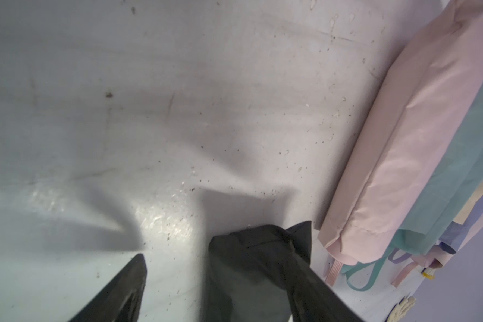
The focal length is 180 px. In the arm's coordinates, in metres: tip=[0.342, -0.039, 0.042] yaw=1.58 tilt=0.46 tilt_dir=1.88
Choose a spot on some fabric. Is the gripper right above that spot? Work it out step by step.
Fabric: at (432, 83)
Spot straight below the gripper: (202, 232)
Offset right in the image ≈ 0.132 m
Offset up in the image ≈ 0.083 m
Image right, in the arm's axes = (cos(yaw), sin(yaw)) = (cos(1.58), sin(1.58)) = (-0.009, 1.000)
Image up, in the arm's axes = (-sin(yaw), cos(yaw)) = (-1.000, -0.009)
Move = offset right × image right + offset up × image up = 0.132 × (-0.009, 1.000) + 0.083 × (-1.000, -0.009) = (-0.084, 0.131) m
New position = tip + move = (0.342, -0.039) + (-0.084, 0.131) = (0.258, 0.092) m
Distance to move = √((-0.084)² + 0.131²) = 0.156 m
Lined up (within 0.02 m)? 0.156 ≥ 0.02, so no
